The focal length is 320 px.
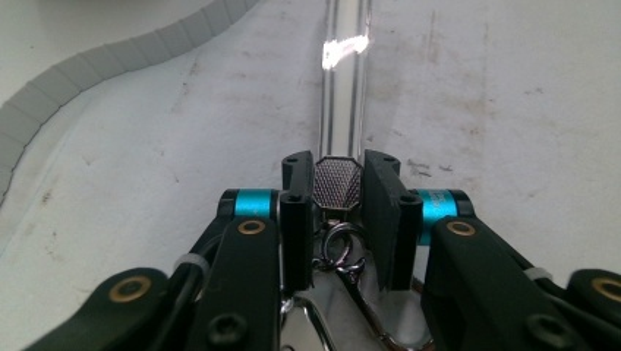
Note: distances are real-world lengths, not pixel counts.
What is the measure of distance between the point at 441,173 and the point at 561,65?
0.241 ft

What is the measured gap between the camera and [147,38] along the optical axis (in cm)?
12.9

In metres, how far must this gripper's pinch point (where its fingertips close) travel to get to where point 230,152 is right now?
0.04

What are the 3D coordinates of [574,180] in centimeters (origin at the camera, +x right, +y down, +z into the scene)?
(9.4, 0.2, 11.2)

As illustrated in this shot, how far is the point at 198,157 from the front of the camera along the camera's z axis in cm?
12.1

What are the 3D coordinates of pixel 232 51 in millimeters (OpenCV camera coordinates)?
(-34, -54, 139)

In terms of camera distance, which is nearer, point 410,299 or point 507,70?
point 410,299

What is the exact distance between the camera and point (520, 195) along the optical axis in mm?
111

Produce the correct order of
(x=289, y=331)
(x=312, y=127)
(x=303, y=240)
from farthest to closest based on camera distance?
(x=312, y=127)
(x=289, y=331)
(x=303, y=240)

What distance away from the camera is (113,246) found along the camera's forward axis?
0.11 metres

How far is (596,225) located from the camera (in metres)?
0.11

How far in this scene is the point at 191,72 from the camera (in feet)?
0.45

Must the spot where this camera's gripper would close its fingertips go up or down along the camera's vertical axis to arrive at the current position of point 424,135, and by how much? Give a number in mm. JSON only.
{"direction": "up", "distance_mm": 23}

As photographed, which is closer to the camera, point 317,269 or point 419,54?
point 317,269

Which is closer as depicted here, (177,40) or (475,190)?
(475,190)

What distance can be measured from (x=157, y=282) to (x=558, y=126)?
14.2 cm

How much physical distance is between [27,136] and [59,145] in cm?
1.2

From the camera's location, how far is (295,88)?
0.13 meters

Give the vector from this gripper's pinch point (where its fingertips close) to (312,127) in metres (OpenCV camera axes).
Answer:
(-0.009, -0.026, 0.010)

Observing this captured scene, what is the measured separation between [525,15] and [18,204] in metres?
0.22

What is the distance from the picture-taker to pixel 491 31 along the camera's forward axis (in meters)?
0.14

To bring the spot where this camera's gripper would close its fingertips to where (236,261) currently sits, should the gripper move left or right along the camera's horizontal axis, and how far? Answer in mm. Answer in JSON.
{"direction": "left", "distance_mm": 23}

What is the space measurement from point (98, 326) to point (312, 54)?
0.12 meters

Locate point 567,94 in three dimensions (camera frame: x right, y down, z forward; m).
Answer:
(0.102, -0.032, 0.125)

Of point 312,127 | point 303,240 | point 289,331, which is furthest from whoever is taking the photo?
point 312,127

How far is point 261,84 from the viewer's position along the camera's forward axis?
0.433 ft

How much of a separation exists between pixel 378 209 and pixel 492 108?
0.08m
